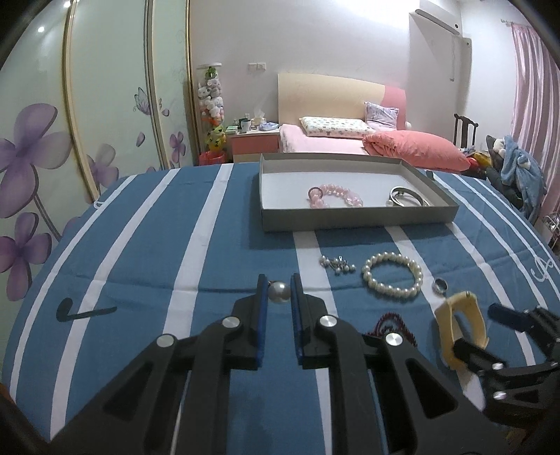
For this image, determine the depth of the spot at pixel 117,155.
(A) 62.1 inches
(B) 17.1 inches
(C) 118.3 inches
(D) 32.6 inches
(D) 32.6 inches
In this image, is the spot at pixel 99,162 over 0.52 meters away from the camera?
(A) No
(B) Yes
(B) Yes
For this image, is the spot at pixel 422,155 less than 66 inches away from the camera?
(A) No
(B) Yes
(B) Yes
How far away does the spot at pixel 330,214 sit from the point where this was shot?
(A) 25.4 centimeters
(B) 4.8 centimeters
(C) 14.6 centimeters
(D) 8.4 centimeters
(A) 25.4 centimeters
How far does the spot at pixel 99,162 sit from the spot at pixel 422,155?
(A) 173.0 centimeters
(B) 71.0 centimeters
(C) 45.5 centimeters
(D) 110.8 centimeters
(A) 173.0 centimeters
